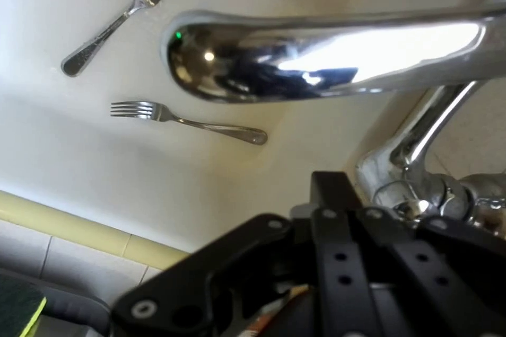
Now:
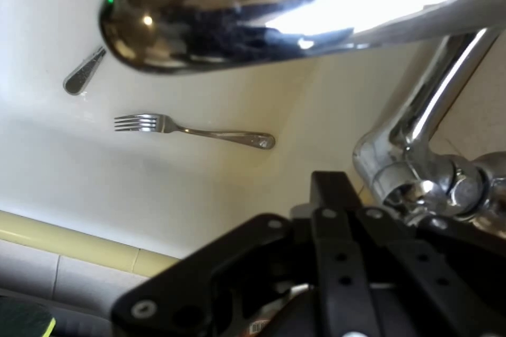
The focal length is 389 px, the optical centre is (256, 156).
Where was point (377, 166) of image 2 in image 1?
[379, 183]
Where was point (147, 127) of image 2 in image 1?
[144, 115]
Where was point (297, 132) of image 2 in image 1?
[290, 130]
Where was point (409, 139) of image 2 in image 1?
[408, 160]
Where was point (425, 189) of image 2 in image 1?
[422, 208]
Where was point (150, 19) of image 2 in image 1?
[211, 55]
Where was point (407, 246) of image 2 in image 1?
on the gripper
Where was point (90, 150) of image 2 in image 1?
[85, 133]
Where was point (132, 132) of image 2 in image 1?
[128, 118]
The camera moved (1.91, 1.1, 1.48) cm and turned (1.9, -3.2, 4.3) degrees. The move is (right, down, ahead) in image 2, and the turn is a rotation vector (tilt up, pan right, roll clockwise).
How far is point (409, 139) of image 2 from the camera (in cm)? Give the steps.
Same point in image 1: (408, 160)
Lens distortion: small
Without the rotation = (408, 160) rotated by (-1.9, 3.2, -4.3) degrees = (434, 161)
Shift in x = 434 - 409 = 25 px
Pixels from centre = 434 - 256 = 178 px
Depth = (focal length · move right - pixels from centre · move ahead) / shift = (389 · 1.91 - 178 · 1.48) / 25 = (742.99 - 263.44) / 25 = 479.55 / 25 = 19.2 cm
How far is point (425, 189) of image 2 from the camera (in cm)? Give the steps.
Same point in image 1: (422, 208)
Lens distortion: small
Without the rotation = (422, 208) rotated by (-1.9, 3.2, -4.3) degrees = (453, 209)
Shift in x = 453 - 425 = 28 px
Pixels from centre = 453 - 256 = 197 px
Depth = (focal length · move right - pixels from centre · move ahead) / shift = (389 · 1.91 - 197 · 1.48) / 28 = (742.99 - 291.56) / 28 = 451.43 / 28 = 16.1 cm
